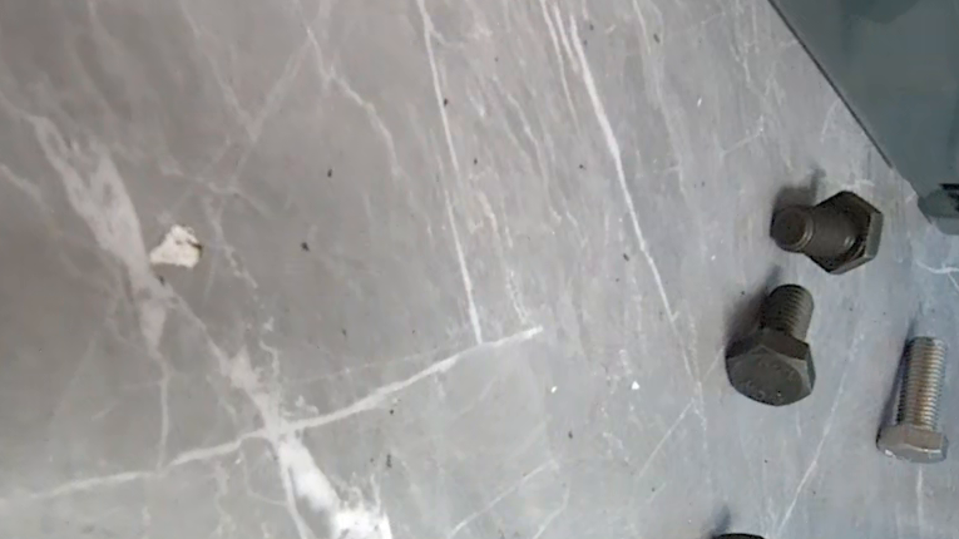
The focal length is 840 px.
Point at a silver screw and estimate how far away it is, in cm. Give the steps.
Position in the image: (914, 440)
Edges: (911, 339), (911, 460)
Apparent size = 460 - 339 = 121 px
True size ≈ 5.1 cm
Distance from the camera = focal length * true size / apparent size = 840 * 5.1 / 121 = 35.4 cm
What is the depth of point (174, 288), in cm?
12.4
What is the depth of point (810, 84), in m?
0.264
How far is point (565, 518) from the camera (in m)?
0.207
